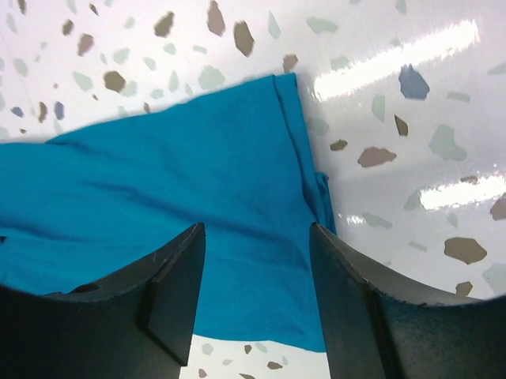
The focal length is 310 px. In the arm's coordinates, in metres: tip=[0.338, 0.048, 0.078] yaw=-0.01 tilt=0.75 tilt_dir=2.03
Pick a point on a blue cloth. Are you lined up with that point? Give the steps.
Blue cloth: pixel (96, 197)
Where the gripper would land if lowered straight down: (294, 202)
Error right in the picture ≈ -0.183 m
Error up in the picture ≈ -0.012 m
Picture right, in the arm's axes = (cos(yaw), sin(yaw)) = (cos(-0.01), sin(-0.01)) = (1.000, -0.010)
Picture up, in the arm's axes = (-sin(yaw), cos(yaw)) = (0.010, 1.000)
Move = error right * picture right + error up * picture up = -0.183 * (1.000, -0.010) + (-0.012) * (0.010, 1.000) = (-0.183, -0.010) m
Goal = tip + move = (0.338, 0.048) + (-0.183, -0.010) = (0.155, 0.038) m
Length of the move = sqrt((-0.183)^2 + (-0.010)^2) = 0.183 m
Lined up (within 0.02 m)? 0.183 >= 0.02, so no
